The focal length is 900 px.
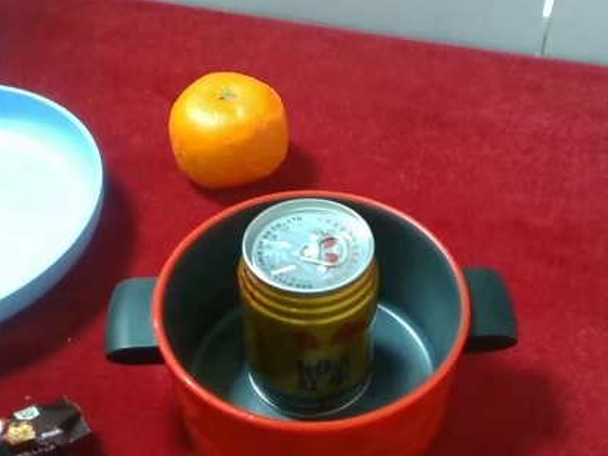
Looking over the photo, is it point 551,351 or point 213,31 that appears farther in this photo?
point 213,31

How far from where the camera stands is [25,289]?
0.468 metres

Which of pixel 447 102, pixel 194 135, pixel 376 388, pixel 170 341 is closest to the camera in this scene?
pixel 170 341

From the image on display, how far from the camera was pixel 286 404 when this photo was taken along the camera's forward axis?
1.444 feet

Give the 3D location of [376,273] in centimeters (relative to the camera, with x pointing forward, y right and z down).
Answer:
(40.8, 3.3, 2.1)

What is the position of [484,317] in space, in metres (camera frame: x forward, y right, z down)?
(0.409, 0.083, 0.041)

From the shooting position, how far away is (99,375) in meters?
0.468

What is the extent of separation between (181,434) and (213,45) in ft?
1.109

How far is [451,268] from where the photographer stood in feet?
1.391

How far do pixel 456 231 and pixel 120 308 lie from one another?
0.216 meters

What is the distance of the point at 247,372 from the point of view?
1.524 ft

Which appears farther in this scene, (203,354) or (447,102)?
(447,102)

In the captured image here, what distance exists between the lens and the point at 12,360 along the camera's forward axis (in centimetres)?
47.6

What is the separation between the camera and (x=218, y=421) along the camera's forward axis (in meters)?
0.380

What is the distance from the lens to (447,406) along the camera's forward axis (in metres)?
0.449

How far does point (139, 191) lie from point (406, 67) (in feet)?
0.721

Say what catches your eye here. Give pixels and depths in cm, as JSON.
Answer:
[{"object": "can", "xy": [306, 308], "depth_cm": 38.8}, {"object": "pot", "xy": [315, 443], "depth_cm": 36.8}]

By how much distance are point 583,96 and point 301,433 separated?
0.376 meters
